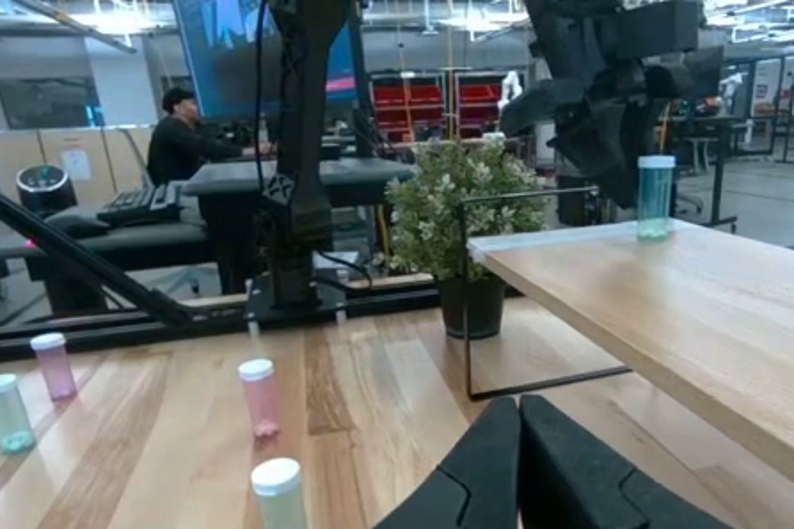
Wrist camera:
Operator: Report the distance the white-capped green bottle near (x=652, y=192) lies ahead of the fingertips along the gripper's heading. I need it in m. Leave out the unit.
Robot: 0.352
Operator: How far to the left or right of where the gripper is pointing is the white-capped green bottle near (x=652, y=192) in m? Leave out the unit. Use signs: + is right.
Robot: +0.132
